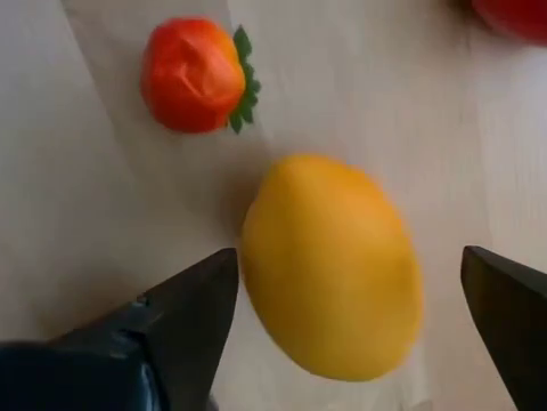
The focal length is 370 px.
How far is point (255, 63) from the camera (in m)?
0.138
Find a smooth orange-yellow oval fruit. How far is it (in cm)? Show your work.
Pixel: (328, 258)
Edge pixels: (292, 155), (367, 379)
Span in pixels = sqrt((367 - 292)^2 + (379 - 155)^2) = 236 px
Actual span: about 7.1 cm
Depth = focal length * actual span / span in pixels = 370 * 7.1 / 236 = 11.1 cm
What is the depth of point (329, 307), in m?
0.104
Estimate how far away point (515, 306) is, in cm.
8.1
